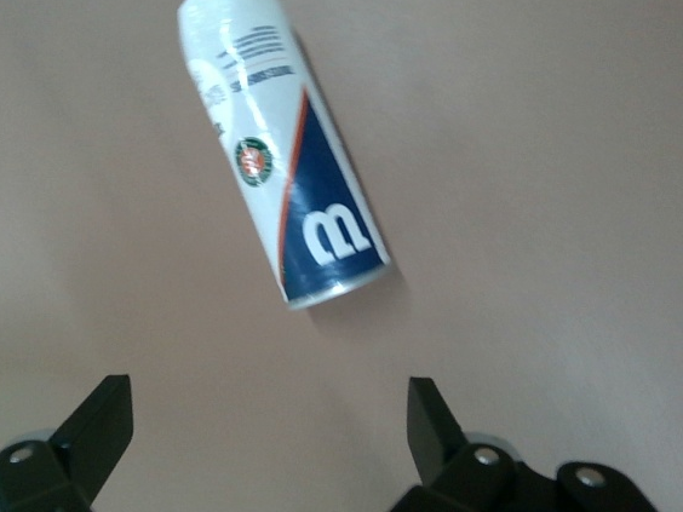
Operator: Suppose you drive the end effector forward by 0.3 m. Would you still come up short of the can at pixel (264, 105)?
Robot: Nope
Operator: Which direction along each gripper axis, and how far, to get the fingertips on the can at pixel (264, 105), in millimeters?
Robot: Left 11 mm, up 124 mm, forward 130 mm
